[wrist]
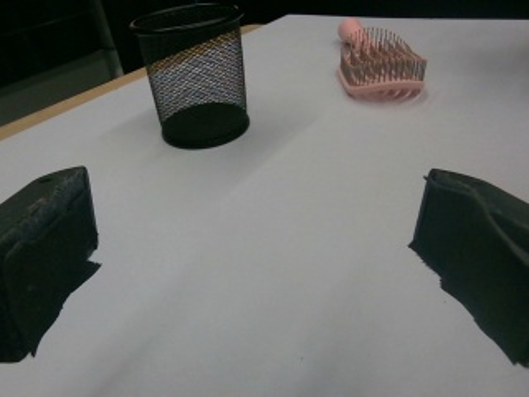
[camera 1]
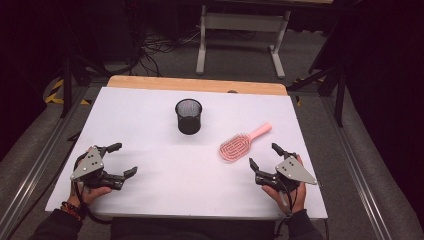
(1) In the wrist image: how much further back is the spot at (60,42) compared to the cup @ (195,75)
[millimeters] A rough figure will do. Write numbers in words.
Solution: One thousand two hundred ninety-five millimetres.
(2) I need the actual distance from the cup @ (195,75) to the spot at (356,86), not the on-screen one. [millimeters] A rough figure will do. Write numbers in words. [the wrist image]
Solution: One hundred seventy-five millimetres.
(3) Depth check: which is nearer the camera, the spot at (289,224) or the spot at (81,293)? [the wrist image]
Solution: The spot at (81,293).
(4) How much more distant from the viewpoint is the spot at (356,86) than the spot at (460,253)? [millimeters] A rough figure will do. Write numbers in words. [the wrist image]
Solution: Two hundred eighty-six millimetres.
